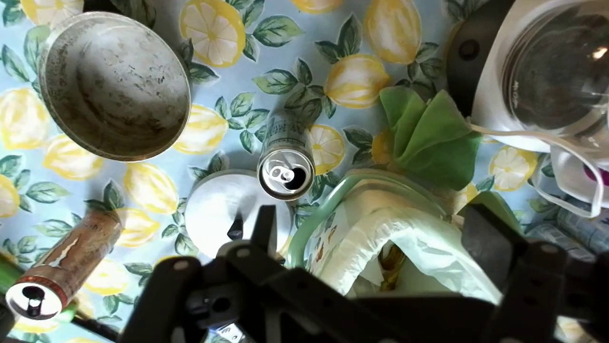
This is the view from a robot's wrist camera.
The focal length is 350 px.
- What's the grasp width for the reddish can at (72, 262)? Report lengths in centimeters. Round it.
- Around 5 cm, I'd say.
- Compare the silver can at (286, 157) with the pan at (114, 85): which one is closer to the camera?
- That would be the silver can.
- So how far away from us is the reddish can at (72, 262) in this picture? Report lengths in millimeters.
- I'd say 407 mm.
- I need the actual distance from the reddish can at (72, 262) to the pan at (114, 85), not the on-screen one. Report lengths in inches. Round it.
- Just about 9 in.
